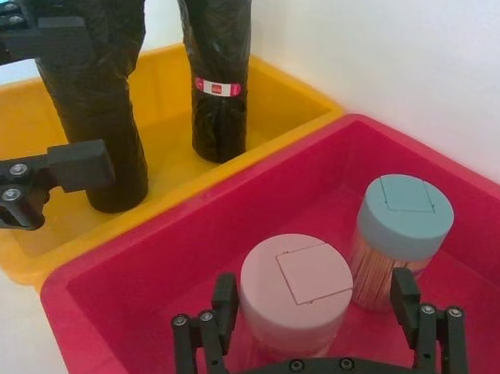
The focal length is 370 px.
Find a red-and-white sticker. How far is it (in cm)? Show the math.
Pixel: (218, 89)
Endpoints: (196, 85), (241, 92)
Size in the image = sqrt((241 - 196)^2 + (92 - 85)^2) = 46 px
Real size: about 3.4 cm
Distance from the camera = focal length * real size / size in the image = 370 * 3.4 / 46 = 27.3 cm
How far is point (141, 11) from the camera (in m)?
0.210
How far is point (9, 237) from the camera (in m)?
0.171
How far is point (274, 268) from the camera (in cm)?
14.8
